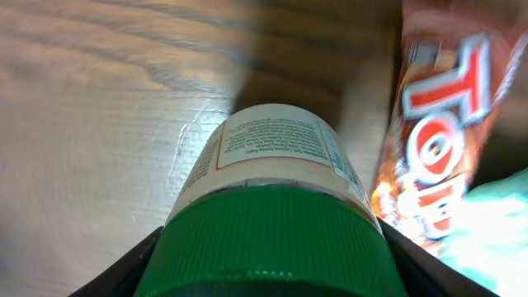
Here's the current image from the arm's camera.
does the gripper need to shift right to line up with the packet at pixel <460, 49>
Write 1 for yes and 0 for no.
1
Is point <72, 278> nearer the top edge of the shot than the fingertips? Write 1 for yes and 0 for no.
0
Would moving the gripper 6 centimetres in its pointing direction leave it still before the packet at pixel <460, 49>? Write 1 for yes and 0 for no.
0
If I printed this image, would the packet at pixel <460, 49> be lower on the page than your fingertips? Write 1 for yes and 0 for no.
0
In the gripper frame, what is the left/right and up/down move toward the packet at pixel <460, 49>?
7.7 centimetres to the right / 6.3 centimetres up
